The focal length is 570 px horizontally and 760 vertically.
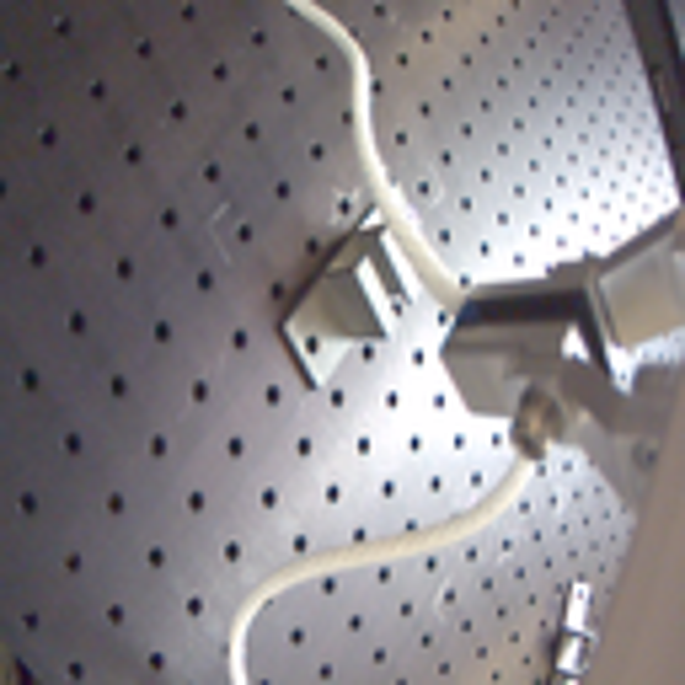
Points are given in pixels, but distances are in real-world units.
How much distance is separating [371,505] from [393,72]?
6.76 inches

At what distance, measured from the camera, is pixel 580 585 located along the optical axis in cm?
40.3

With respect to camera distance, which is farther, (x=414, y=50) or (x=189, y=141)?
(x=414, y=50)

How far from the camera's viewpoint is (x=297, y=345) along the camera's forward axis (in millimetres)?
250

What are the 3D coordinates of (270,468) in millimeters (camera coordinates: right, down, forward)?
(-34, 40, 245)

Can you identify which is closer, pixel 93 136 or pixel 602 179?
pixel 93 136

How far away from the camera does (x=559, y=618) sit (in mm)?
391

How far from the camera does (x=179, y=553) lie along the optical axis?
0.219 metres

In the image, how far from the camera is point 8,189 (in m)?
0.178

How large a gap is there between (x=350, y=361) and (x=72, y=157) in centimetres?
14.5

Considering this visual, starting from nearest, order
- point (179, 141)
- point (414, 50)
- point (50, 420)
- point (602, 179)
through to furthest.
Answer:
1. point (50, 420)
2. point (179, 141)
3. point (414, 50)
4. point (602, 179)

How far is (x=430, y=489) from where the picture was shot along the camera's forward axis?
1.002 feet

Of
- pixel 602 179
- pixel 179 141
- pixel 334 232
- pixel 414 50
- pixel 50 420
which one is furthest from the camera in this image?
pixel 602 179

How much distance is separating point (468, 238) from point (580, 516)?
20.0 cm

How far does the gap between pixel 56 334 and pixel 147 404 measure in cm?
4.2

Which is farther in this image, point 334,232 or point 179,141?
point 334,232

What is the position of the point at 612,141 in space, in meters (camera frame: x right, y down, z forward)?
(0.230, -0.134, 0.440)

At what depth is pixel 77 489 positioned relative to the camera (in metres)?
0.195

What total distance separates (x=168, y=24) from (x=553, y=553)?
0.354m

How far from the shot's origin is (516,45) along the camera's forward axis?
35.6 cm

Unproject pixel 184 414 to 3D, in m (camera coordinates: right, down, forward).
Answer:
(-0.066, 0.021, 0.221)

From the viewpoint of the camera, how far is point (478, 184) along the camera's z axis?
329mm

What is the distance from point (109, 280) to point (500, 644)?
11.52 inches
